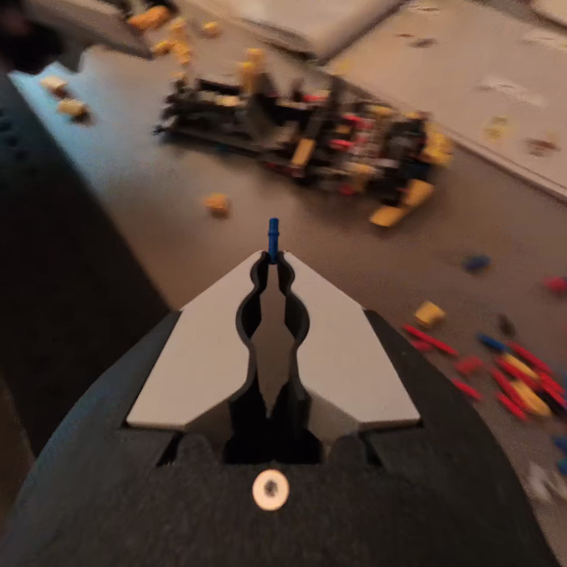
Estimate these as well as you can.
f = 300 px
Q: Give me the direct distance from the small blue pin at column 272, row 238 to point column 339, row 484.
A: About 11.5 centimetres.
Q: In this photo, does the small blue pin at column 272, row 238 lie less than 6 centimetres from the point the shot was taken from?
A: No.
Q: Point column 504, row 293 — depth?
A: About 20.8 centimetres.
Q: Which of the two, point column 130, row 268 or point column 339, row 484, is further from the camera?
A: Point column 130, row 268.
Q: What depth would a depth sensor at the camera report for point column 333, row 85?
A: About 23.3 centimetres.
Q: What's the as-the-crow-flies distance from point column 504, row 293 to point column 359, row 94?
A: About 21.8 centimetres.
Q: Tell me the distance between the camera and point column 96, row 33.
A: About 17.2 centimetres.
